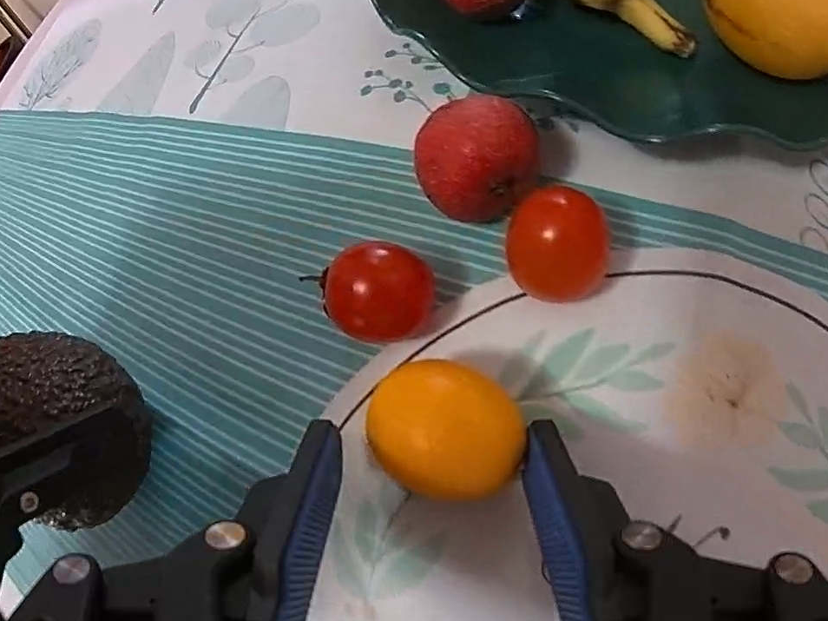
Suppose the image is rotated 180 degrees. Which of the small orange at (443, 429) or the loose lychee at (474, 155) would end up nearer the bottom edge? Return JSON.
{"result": "the loose lychee"}
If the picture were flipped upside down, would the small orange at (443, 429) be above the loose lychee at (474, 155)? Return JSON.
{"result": "yes"}
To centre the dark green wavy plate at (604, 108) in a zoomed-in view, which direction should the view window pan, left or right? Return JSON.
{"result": "right"}
